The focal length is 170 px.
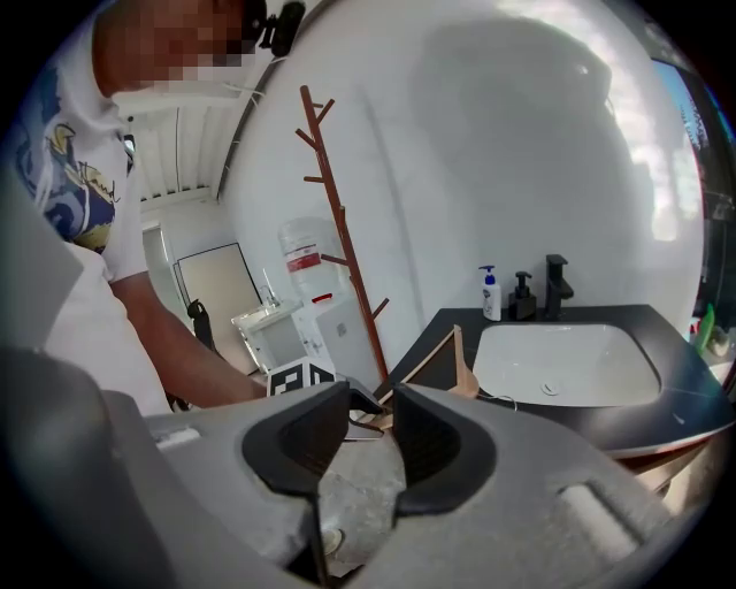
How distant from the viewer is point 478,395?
0.270 m

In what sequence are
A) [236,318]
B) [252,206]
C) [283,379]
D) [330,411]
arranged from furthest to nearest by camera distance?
1. [236,318]
2. [252,206]
3. [283,379]
4. [330,411]

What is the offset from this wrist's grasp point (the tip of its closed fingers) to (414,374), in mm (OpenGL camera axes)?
(111, -133, -268)

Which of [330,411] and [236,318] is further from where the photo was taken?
[236,318]

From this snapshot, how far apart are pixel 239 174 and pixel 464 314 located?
8.151 ft

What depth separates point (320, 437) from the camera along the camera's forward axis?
0.070 meters

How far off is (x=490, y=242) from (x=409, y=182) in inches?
14.02

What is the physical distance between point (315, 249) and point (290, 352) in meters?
0.967

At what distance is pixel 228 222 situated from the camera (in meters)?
2.235

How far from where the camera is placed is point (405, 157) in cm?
54.1

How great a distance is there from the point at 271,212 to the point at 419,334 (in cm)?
142.2

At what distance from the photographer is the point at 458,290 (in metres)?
0.614

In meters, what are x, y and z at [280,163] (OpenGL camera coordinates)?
(-0.635, 0.922, -0.982)

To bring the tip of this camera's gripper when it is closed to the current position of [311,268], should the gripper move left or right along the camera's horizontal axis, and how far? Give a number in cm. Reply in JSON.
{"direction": "left", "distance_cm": 28.4}

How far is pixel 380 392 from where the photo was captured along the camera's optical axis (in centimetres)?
35.5

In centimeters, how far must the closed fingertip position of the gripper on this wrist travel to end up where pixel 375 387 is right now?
108.5

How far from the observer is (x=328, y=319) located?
81.8 centimetres

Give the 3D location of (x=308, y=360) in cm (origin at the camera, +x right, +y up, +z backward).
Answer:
(-6.7, -7.4, -17.9)

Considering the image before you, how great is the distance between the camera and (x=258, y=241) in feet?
5.297

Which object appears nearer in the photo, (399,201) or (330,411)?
(330,411)

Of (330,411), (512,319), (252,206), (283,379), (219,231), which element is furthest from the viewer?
(219,231)

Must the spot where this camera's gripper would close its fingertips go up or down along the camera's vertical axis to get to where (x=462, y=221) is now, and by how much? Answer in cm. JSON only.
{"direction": "up", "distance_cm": 29.7}

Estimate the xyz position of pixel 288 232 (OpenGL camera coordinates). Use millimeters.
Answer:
(-400, 299, -781)

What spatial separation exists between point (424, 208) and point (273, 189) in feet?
3.966

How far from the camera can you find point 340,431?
0.091 metres

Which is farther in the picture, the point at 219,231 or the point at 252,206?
the point at 219,231

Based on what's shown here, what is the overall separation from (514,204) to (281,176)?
135.5 cm
